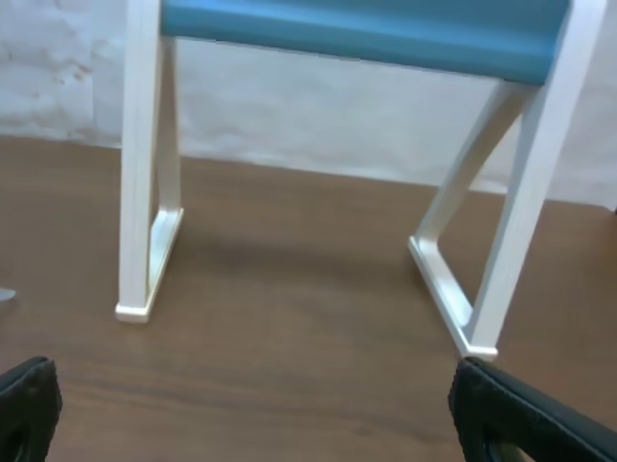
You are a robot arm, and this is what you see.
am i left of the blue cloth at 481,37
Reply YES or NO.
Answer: YES.
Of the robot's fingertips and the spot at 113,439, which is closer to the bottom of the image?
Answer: The spot at 113,439.
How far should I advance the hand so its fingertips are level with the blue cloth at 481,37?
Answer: 23.3 cm.
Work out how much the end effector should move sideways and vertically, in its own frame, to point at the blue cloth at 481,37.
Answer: Right: 14.5 cm, up: 5.7 cm.
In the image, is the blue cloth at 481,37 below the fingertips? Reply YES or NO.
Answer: NO.
